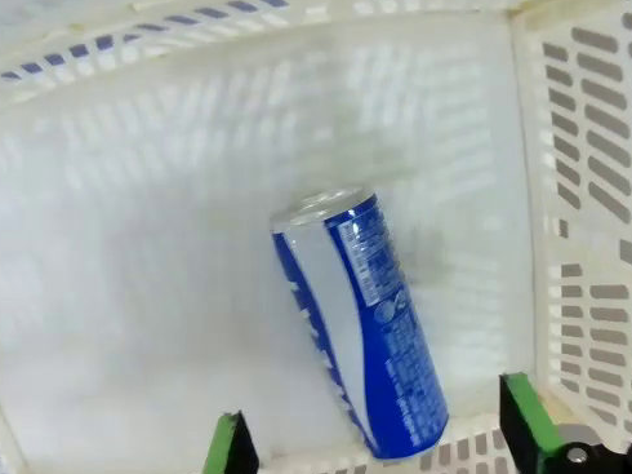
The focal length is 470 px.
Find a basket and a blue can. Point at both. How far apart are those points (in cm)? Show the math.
Basket: at (546, 105), depth ≈ 20.4 cm
Blue can: at (333, 247), depth ≈ 19.8 cm
Offset across the image ≈ 12.4 cm
Depth offset = 20.4 - 19.8 = 0.6 cm
Distance = sqrt(offset across the image^2 + depth offset^2) = sqrt(12.4^2 + 0.6^2) = 12.4 cm
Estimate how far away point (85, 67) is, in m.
0.173
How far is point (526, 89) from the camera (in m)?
0.216
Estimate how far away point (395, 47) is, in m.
0.211
